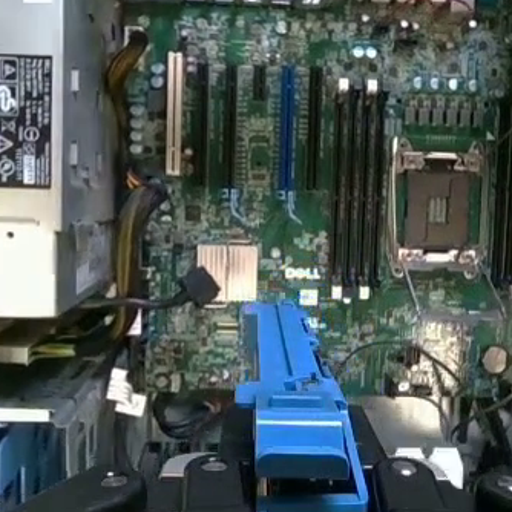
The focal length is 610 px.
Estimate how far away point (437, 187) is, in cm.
45.7
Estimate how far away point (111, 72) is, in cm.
38.0
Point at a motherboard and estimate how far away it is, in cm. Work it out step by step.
Pixel: (331, 154)
Endpoints: (343, 1), (354, 394)
Span in pixels = √((354 - 343)² + (394 - 1)²) = 393 px
True span ≈ 29.7 cm
Distance from the camera = focal length × true span / span in pixels = 610 × 29.7 / 393 = 46.1 cm
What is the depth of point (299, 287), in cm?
46.1
